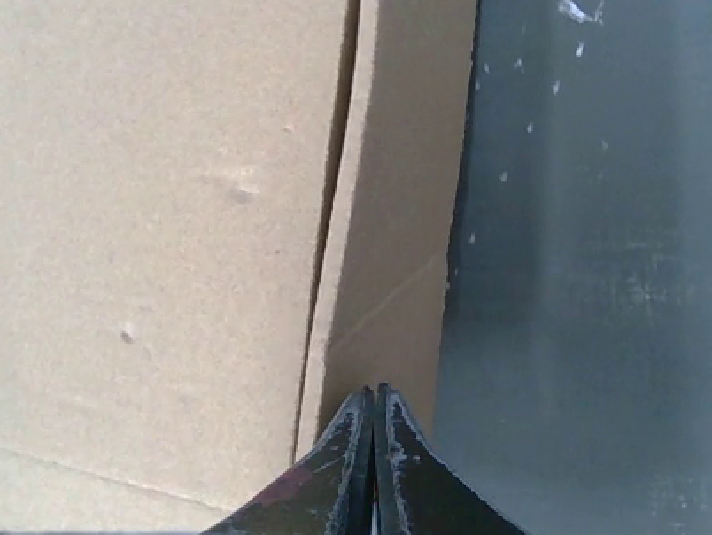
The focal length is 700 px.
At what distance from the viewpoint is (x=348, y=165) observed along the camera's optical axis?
0.465 ft

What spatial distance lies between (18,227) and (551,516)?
17.0 centimetres

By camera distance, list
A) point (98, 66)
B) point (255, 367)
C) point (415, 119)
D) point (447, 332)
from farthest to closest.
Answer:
point (447, 332) → point (98, 66) → point (415, 119) → point (255, 367)

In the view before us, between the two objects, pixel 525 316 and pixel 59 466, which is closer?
pixel 59 466

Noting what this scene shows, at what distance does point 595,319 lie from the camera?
190 mm

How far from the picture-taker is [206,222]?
0.16 meters

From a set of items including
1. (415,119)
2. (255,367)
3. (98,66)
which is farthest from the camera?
(98,66)

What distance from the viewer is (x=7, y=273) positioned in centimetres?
19.0

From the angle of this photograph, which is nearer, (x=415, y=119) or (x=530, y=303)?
(x=415, y=119)

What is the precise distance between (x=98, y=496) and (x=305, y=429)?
62 mm

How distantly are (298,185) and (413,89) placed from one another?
39 millimetres

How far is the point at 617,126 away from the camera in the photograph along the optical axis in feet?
0.61

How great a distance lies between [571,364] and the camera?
0.638ft

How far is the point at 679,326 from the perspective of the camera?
17.8cm

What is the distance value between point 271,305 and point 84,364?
0.06m

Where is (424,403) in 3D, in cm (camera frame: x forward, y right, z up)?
(18.3, 1.8, -3.6)

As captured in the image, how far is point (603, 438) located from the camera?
19.0 centimetres

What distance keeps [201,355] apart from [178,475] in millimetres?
27

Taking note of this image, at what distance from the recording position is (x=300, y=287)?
0.466 feet

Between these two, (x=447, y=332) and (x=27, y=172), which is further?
(x=447, y=332)

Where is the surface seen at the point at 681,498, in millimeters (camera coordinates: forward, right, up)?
(177, 87, -62)

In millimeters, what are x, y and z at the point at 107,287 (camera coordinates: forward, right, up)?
(169, -59, -5)

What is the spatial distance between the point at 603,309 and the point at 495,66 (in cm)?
7.8
